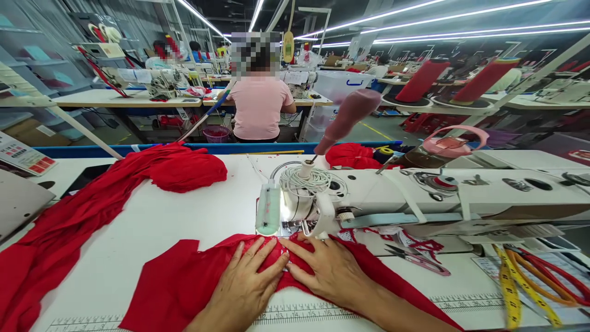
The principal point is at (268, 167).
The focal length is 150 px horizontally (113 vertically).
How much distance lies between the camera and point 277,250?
0.988 feet

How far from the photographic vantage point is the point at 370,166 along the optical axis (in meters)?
0.407

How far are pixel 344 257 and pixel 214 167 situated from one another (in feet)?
1.272

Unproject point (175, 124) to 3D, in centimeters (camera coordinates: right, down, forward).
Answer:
(-103.6, -63.2, 163.3)

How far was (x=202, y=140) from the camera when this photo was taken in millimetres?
1764

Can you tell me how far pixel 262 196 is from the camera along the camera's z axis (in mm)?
186

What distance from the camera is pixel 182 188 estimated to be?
0.398 metres

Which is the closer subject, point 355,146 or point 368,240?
point 368,240

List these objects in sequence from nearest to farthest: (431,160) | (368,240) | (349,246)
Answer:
(349,246)
(368,240)
(431,160)

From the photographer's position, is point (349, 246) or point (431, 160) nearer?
point (349, 246)

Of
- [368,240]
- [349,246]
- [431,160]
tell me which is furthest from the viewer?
[431,160]

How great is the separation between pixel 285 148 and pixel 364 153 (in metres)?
0.328

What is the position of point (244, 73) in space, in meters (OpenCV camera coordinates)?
(-0.209, -1.093, 1.282)

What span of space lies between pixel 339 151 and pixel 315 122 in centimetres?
134.2

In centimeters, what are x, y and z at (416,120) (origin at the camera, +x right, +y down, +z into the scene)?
(253.5, -105.6, 248.1)

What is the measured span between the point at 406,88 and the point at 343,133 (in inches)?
17.81

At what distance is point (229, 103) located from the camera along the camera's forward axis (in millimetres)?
1004

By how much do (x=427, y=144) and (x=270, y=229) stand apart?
1.800ft

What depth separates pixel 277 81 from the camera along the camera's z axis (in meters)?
0.840

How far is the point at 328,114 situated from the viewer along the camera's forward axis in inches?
60.22

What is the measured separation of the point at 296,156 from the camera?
0.572 metres

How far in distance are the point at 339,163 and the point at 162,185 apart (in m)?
0.505
